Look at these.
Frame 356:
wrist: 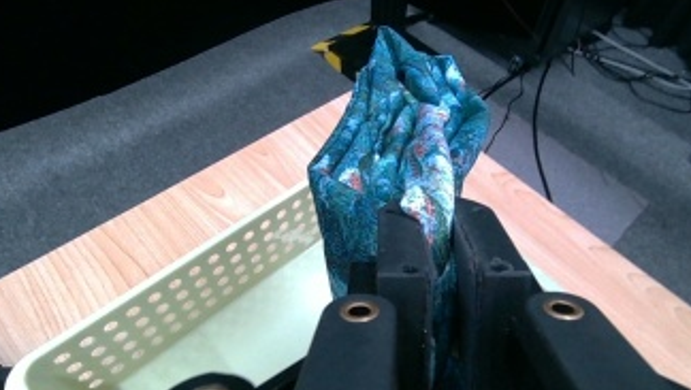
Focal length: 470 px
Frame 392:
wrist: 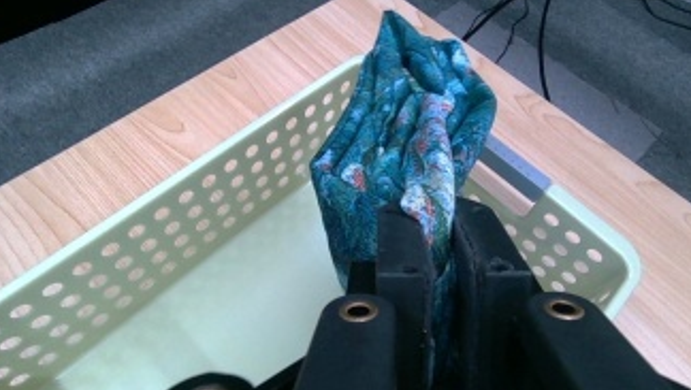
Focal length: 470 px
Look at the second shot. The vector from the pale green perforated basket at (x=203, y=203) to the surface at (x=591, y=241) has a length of 21.8 centimeters.
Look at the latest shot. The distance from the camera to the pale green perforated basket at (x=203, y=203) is 27.3 centimeters.
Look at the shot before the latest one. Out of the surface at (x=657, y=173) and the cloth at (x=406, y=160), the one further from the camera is the surface at (x=657, y=173).
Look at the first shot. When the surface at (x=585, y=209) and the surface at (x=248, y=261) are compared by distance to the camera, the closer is the surface at (x=248, y=261).
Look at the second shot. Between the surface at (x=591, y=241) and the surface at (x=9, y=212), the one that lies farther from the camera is the surface at (x=9, y=212).
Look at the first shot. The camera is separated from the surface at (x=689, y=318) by 38.6 centimeters.
